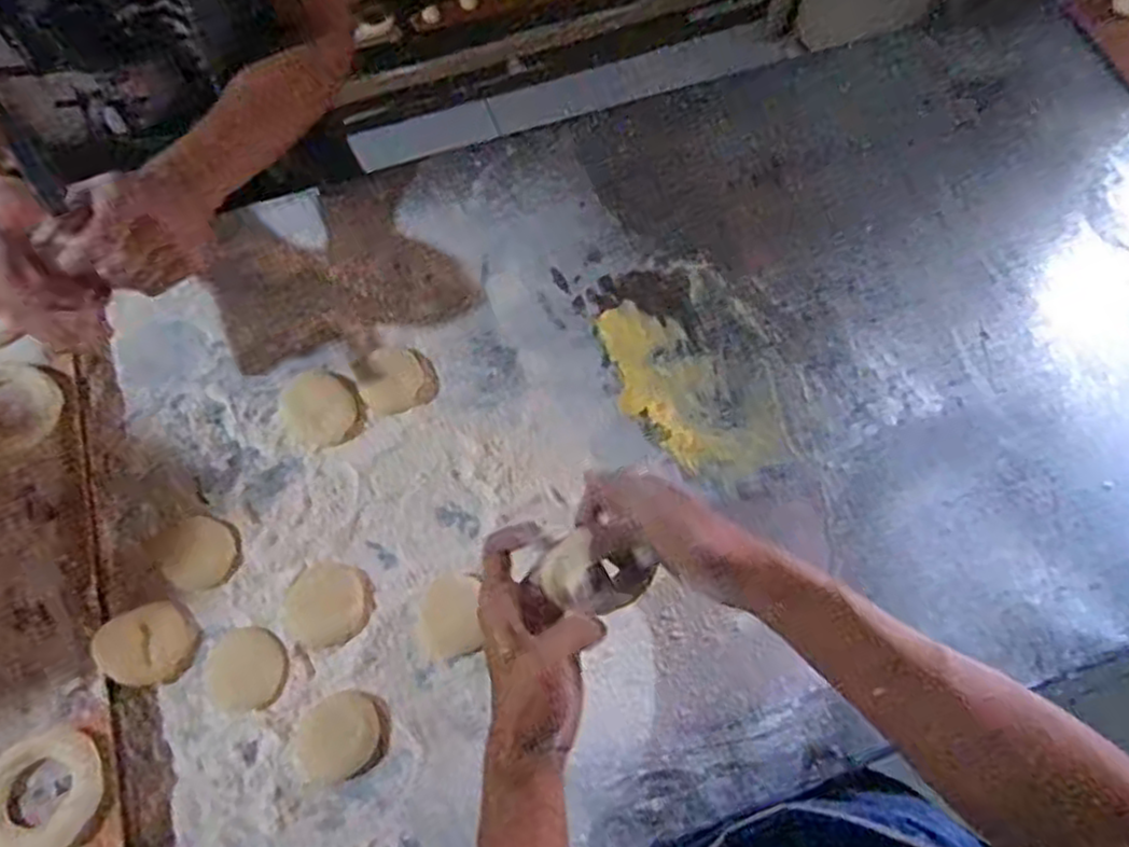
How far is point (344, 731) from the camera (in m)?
0.536
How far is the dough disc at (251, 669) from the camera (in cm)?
56.0
